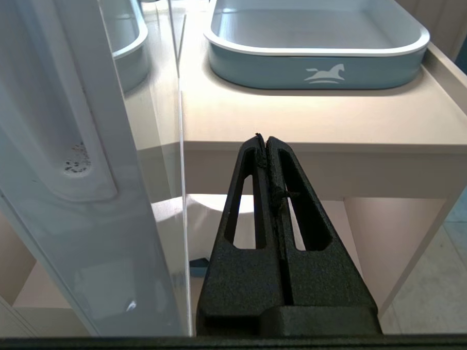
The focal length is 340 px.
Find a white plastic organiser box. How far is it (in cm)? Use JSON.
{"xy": [299, 36], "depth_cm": 63.8}
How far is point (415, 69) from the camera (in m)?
0.492
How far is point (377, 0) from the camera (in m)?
0.688
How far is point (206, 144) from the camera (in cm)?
40.3
